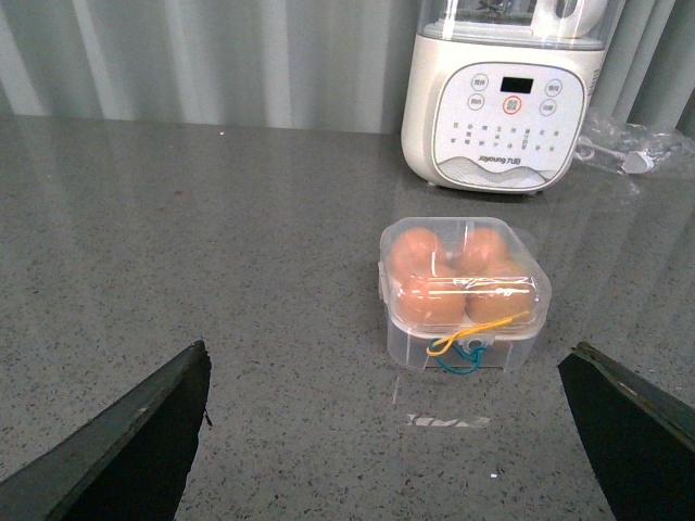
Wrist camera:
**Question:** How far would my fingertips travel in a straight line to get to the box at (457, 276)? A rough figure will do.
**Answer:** 7 inches

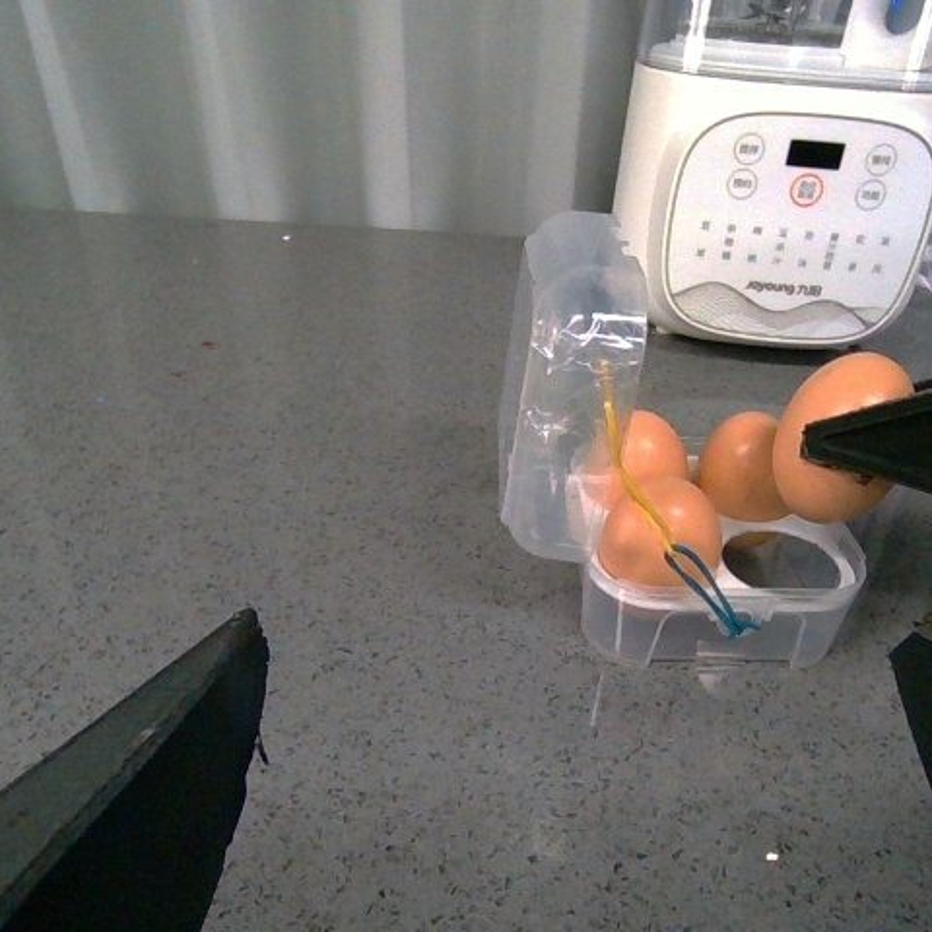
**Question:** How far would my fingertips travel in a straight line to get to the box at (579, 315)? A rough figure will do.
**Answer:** 6 inches

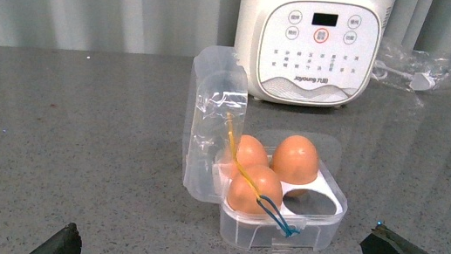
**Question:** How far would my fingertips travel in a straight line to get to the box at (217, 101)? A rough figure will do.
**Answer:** 6 inches

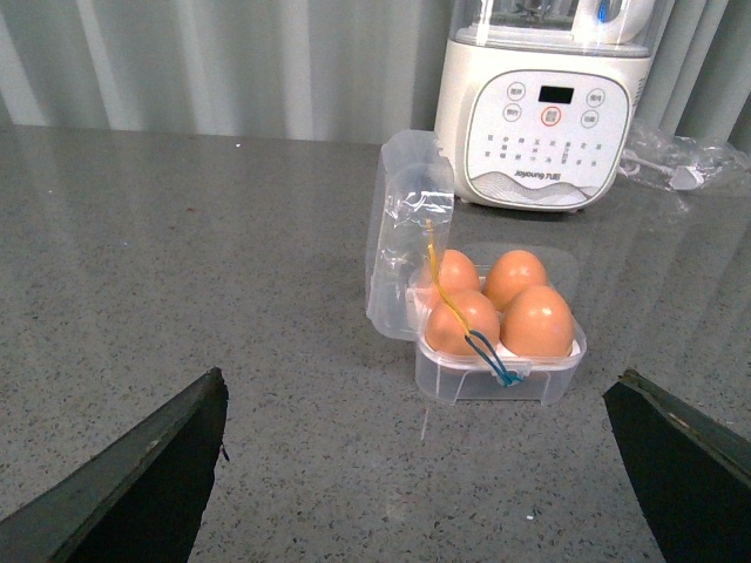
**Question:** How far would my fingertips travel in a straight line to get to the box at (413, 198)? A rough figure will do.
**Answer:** 6 inches

